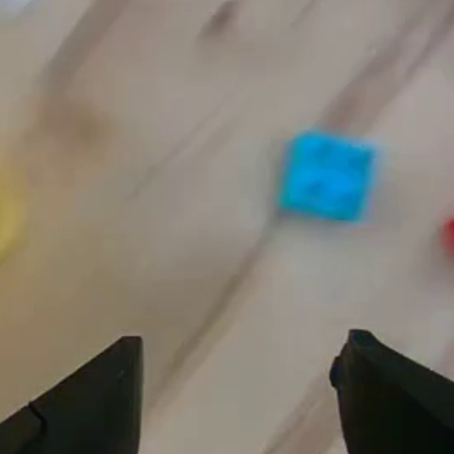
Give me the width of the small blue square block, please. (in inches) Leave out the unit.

1.4

